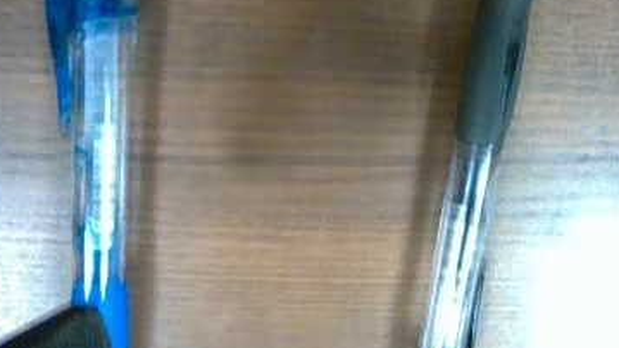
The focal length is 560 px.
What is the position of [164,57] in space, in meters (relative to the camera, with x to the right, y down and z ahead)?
(-0.028, -0.023, 0.115)

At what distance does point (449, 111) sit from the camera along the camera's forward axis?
11.8 cm

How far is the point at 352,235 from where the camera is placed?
13.1 centimetres

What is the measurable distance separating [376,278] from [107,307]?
59mm

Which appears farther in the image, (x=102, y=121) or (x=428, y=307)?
(x=428, y=307)

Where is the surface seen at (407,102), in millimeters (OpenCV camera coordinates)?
(21, -15, 118)

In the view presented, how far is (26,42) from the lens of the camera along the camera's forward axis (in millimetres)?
115

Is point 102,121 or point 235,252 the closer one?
point 102,121

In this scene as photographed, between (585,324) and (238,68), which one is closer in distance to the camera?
(238,68)

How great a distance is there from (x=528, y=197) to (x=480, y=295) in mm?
27

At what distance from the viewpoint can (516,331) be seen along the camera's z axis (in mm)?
142

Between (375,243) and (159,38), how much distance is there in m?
0.065

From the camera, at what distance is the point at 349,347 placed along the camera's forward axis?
5.64 inches

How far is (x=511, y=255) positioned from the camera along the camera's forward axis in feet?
0.435

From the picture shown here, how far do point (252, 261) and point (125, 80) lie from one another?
4.9 centimetres

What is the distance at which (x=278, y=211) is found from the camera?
0.129m

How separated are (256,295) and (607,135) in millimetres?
90

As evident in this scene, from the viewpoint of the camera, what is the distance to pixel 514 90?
10.7 centimetres

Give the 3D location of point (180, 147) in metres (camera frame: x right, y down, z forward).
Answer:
(-0.027, -0.006, 0.123)

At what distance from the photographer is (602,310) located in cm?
13.9
